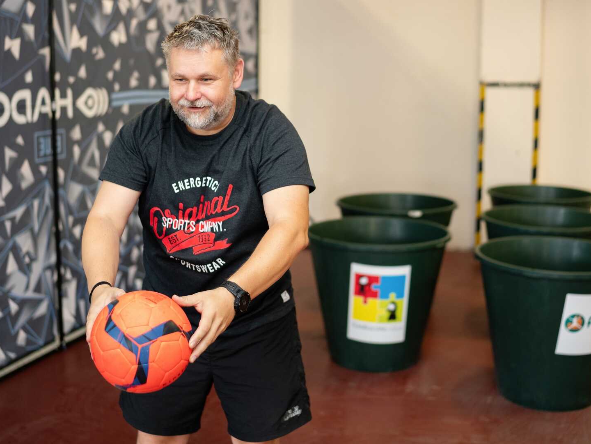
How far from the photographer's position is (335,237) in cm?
445

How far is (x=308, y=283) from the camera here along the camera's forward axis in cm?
563

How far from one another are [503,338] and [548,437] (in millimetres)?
515

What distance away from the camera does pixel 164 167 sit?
210 cm

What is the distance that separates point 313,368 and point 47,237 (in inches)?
64.4

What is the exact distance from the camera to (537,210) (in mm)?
4835

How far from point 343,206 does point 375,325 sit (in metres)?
1.29

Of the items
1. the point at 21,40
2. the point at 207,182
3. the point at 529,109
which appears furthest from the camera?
the point at 529,109

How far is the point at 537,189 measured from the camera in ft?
19.2

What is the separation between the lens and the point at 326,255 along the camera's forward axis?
13.1 feet

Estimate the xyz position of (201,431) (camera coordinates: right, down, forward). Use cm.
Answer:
(-43, 95, 330)

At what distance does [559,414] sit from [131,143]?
8.35 ft

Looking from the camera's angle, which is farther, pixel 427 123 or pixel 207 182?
pixel 427 123

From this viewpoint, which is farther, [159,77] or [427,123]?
[427,123]

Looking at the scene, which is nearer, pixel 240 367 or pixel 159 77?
pixel 240 367

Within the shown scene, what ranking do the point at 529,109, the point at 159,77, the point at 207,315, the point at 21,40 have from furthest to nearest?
the point at 529,109 → the point at 159,77 → the point at 21,40 → the point at 207,315

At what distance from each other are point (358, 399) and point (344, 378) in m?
0.26

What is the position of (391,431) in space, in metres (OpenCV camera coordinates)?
(0.44, 0.96, 3.36)

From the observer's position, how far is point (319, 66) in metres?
6.70

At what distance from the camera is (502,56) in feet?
20.5

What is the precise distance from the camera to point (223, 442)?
3.21 m

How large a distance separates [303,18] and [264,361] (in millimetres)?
5011

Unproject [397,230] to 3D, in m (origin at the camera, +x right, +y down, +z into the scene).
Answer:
(0.62, 0.05, 4.42)
